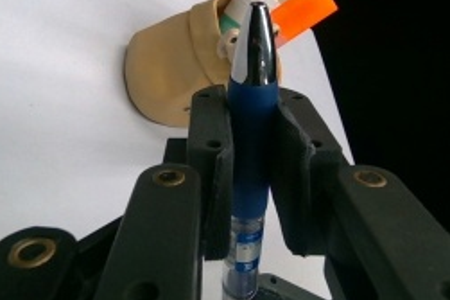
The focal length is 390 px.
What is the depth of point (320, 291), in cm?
37.9
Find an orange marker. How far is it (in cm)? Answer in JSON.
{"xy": [309, 6], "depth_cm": 25.4}
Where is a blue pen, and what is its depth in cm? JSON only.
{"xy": [253, 85], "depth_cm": 9.6}
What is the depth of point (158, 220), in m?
0.062
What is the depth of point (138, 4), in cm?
30.3
